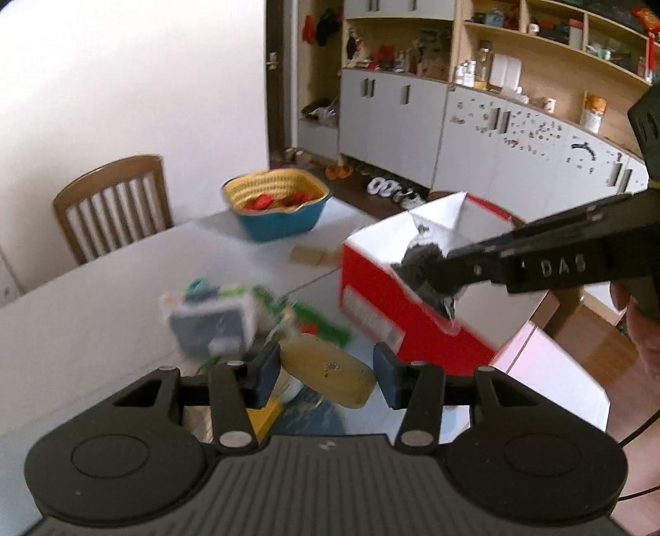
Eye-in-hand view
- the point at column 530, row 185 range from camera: 152.5 centimeters
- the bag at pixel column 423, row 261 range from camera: 18.1 centimeters
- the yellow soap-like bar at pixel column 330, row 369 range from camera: 13.5 centimeters
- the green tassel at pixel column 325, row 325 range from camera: 37.0 centimeters
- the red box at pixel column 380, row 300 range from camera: 34.4 centimeters
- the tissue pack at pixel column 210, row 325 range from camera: 31.9 centimeters
